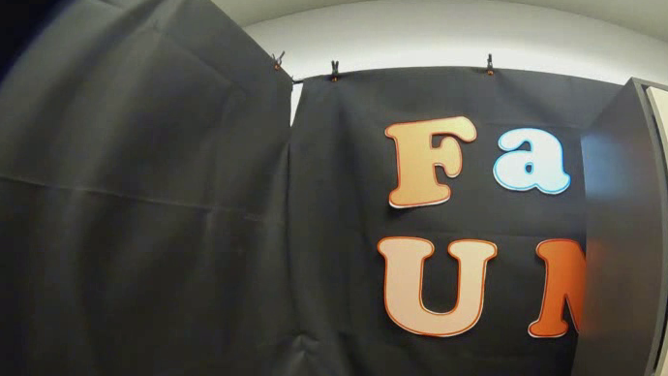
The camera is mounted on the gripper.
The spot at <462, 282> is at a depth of 0.751 metres.
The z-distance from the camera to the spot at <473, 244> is 0.769 metres.
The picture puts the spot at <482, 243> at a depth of 0.759 metres.
